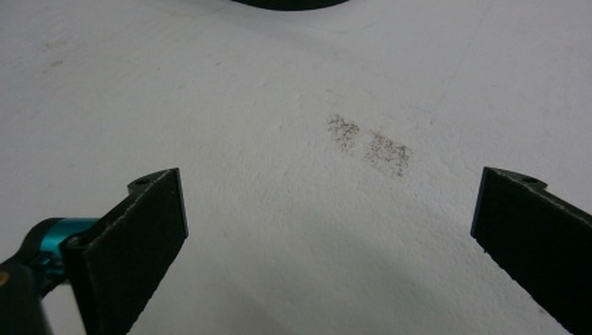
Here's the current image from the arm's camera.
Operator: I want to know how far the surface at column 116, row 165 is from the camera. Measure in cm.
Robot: 16.3 cm
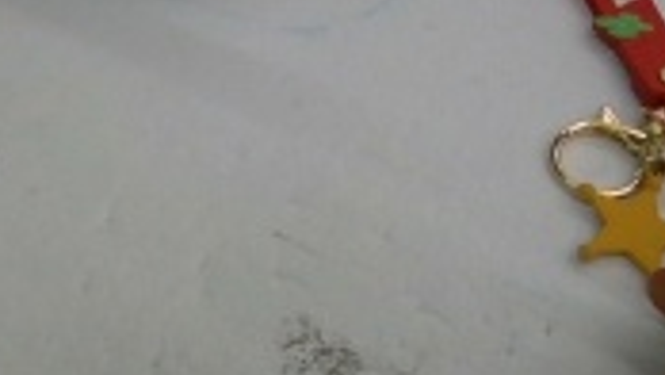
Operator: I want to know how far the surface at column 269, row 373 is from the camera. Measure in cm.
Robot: 18.3 cm
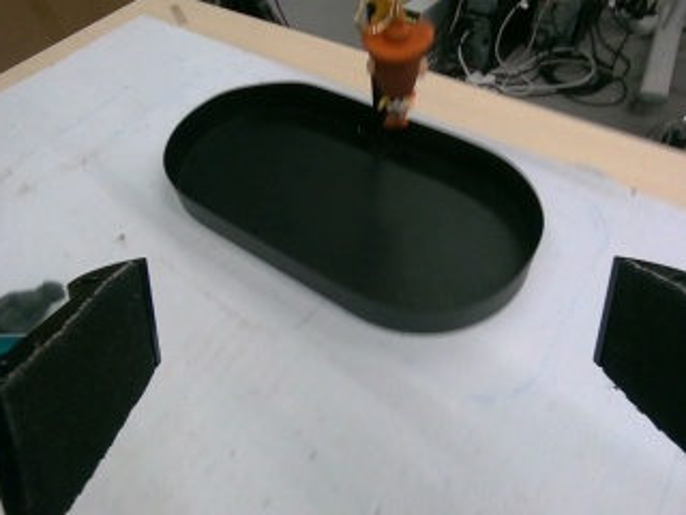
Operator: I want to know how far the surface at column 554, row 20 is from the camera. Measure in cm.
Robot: 144.7 cm
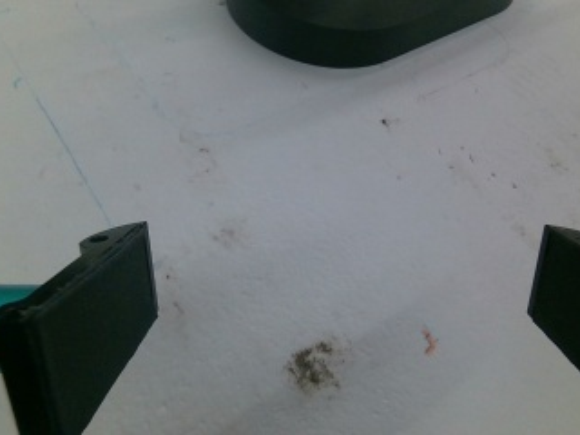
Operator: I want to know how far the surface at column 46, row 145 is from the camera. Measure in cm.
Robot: 20.3 cm
